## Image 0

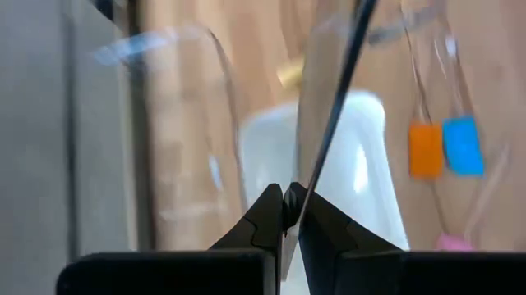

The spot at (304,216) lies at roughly 8.6 centimetres from the camera.
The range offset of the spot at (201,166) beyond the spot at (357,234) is 28.8 centimetres.
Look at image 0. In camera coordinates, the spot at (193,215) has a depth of 34.8 centimetres.
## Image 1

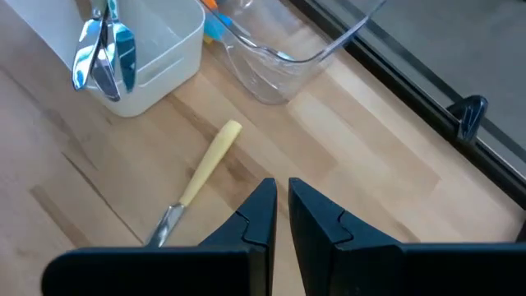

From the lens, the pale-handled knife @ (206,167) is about 29.2 centimetres away.
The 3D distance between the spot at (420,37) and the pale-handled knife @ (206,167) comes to 183.3 centimetres.
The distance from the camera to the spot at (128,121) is 30.2 centimetres.
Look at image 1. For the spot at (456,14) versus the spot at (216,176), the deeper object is the spot at (456,14).
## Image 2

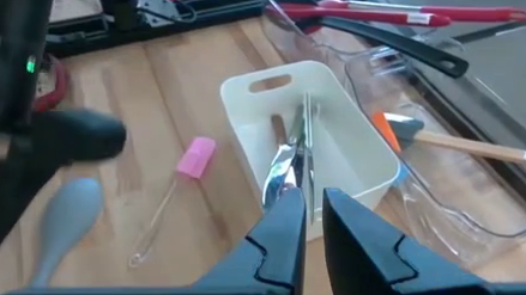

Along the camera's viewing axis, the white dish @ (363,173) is 45.4 centimetres out.
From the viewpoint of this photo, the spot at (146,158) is 48.4 centimetres away.
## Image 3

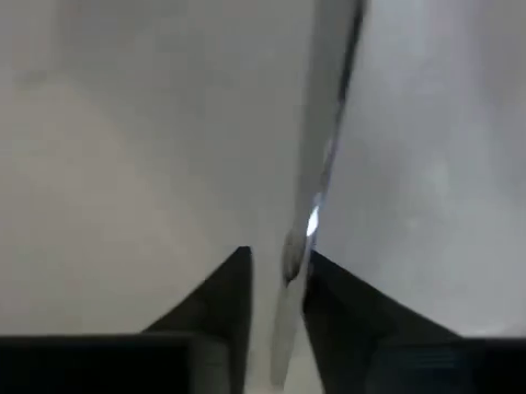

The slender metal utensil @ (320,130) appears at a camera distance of 11.5 centimetres.
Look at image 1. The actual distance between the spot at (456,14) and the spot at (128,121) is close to 220.3 centimetres.
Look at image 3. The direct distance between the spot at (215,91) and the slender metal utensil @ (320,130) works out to 3.6 centimetres.
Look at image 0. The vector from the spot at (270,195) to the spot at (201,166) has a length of 27.4 centimetres.
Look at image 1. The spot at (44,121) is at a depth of 28.7 centimetres.
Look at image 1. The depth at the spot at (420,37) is 163.3 centimetres.
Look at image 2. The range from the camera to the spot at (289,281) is 6.0 centimetres.
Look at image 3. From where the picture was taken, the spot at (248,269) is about 9.0 centimetres away.
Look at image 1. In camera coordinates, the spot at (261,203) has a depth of 8.0 centimetres.
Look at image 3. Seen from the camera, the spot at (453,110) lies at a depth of 10.9 centimetres.
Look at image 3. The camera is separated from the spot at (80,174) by 13.7 centimetres.
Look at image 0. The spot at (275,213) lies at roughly 7.8 centimetres from the camera.
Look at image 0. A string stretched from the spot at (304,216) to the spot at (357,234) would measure 2.3 centimetres.
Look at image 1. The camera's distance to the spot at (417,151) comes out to 35.2 centimetres.
